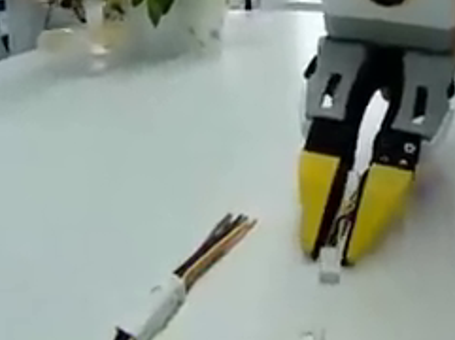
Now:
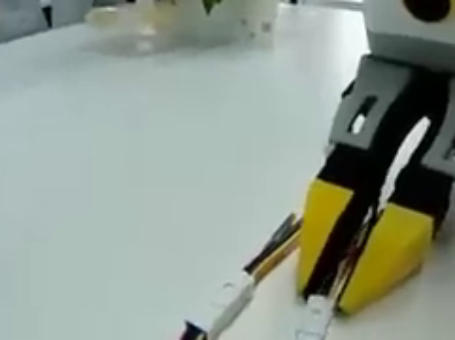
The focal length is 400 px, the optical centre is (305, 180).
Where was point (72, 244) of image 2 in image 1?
[18, 262]
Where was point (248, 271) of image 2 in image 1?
[178, 273]
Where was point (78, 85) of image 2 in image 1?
[30, 109]
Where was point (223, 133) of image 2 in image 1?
[167, 141]
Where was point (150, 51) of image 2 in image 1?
[104, 69]
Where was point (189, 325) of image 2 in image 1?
[119, 331]
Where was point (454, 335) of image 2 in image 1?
[400, 322]
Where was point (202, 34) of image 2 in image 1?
[153, 47]
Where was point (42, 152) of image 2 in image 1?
out of view
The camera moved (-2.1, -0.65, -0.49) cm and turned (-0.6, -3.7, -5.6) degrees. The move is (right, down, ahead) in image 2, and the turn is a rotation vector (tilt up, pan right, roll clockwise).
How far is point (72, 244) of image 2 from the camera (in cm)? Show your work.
In image 1: (18, 262)
Lens distortion: too large to triangulate
Depth ≈ 17.9 cm
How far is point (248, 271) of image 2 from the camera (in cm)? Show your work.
In image 1: (178, 273)
Lens distortion: too large to triangulate
Depth ≈ 17.3 cm
